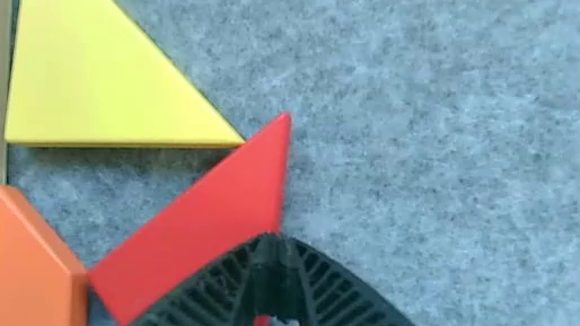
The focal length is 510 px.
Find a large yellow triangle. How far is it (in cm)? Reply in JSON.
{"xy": [93, 84], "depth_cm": 13.8}
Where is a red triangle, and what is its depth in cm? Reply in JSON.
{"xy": [234, 204], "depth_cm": 12.5}
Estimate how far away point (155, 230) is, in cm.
12.7
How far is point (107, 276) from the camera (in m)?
0.128
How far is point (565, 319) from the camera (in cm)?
12.4
